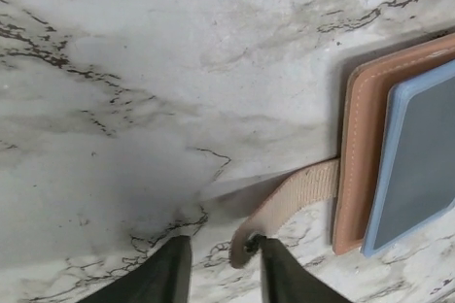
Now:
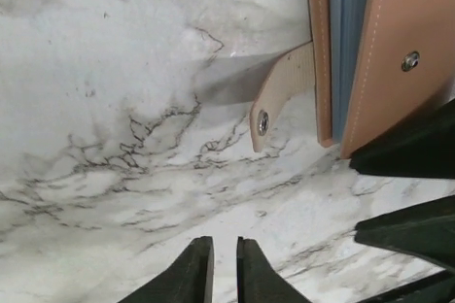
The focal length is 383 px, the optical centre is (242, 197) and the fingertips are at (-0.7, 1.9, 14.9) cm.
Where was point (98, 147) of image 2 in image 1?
[99, 264]
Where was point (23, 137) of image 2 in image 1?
[19, 266]
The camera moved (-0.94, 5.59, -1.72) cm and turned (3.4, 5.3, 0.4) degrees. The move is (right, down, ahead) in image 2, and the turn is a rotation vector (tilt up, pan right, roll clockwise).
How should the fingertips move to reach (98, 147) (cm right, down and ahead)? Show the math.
In image 1: (99, 264)
Lens distortion: small
Without the rotation = (99, 264) rotated by (-3.4, -5.3, -0.4) degrees = (55, 292)
Parallax in y = 292 − 147 = 145 px
Pixels from centre = 292 − 197 = 95 px
Depth = (focal length × move down − pixels from centre × move ahead) / parallax = (383 × 5.59 − 95 × (-1.72)) / 145 = (2140.97 − (-163.4)) / 145 = 2304.37 / 145 = 15.9 cm
Right of the camera = (x − centre x) × depth / focal length = (98 − 242) × 15.9 / 383 = -6.0 cm
Down from the camera = (y − centre y) × depth / focal length = (147 − 197) × 15.9 / 383 = -2.1 cm
Offset = (right, down, depth) − fingertips = (-6.0, -2.1, 15.9) − (-0.7, 1.9, 14.9) = (-5.3, -4.0, 1.0) cm
Would the fingertips close on that exact spot? no
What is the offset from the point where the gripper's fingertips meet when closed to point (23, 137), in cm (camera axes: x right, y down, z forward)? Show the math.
In image 1: (19, 266)
Lens distortion: small
Without the rotation = (19, 266) rotated by (-3.4, -5.3, -0.4) degrees = (-34, 297)
Parallax in y = 297 − 137 = 160 px
Pixels from centre = 297 − 197 = 100 px
Depth = (focal length × move down − pixels from centre × move ahead) / parallax = (383 × 5.59 − 100 × (-1.72)) / 160 = (2140.97 − (-172)) / 160 = 2312.97 / 160 = 14.5 cm
Right of the camera = (x − centre x) × depth / focal length = (23 − 242) × 14.5 / 383 = -8.3 cm
Down from the camera = (y − centre y) × depth / focal length = (137 − 197) × 14.5 / 383 = -2.3 cm
Offset = (right, down, depth) − fingertips = (-8.3, -2.3, 14.5) − (-0.7, 1.9, 14.9) = (-7.6, -4.2, -0.4) cm
Would the fingertips close on that exact spot? no
